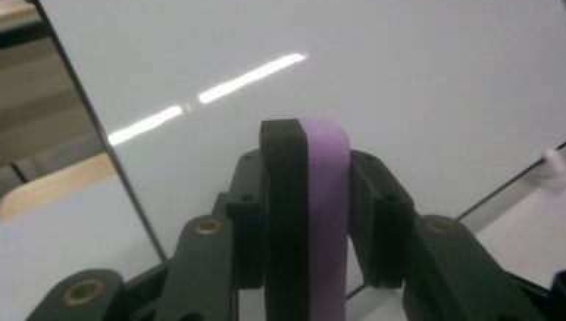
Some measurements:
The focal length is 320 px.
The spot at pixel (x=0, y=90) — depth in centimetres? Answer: 109.9 centimeters.
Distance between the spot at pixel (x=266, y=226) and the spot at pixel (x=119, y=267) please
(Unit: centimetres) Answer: 24.7 centimeters.
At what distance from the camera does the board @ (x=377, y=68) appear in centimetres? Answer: 22.3 centimeters.
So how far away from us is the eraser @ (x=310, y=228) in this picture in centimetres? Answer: 9.5 centimeters.
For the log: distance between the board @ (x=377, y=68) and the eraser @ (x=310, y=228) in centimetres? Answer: 16.4 centimeters.
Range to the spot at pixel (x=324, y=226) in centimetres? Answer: 9.6 centimeters.
